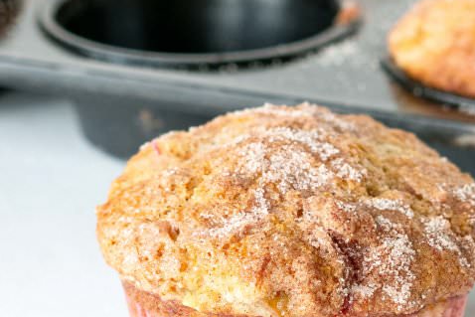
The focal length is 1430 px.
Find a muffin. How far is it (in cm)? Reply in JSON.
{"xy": [297, 270], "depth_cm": 23.5}
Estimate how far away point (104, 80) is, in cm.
34.4
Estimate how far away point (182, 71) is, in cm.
34.5
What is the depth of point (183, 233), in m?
0.244
